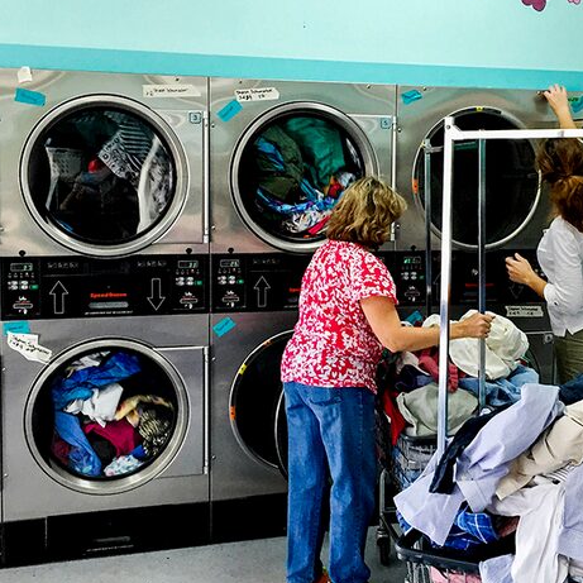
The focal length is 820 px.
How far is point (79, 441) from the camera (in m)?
3.23
